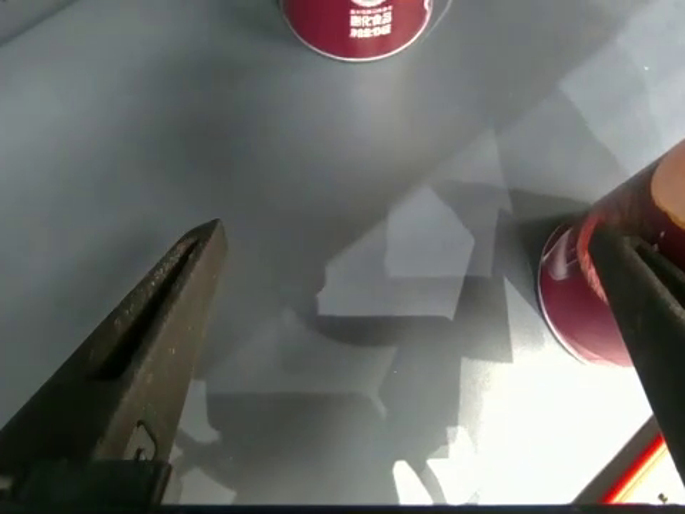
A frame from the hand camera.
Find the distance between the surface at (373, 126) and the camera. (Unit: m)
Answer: roughly 0.223m
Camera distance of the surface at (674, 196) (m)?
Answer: roughly 0.115m
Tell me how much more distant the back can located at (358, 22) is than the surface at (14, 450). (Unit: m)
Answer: roughly 0.133m
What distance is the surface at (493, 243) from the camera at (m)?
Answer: roughly 0.212m
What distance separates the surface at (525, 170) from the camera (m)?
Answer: roughly 0.221m
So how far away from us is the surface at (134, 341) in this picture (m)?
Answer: roughly 0.094m
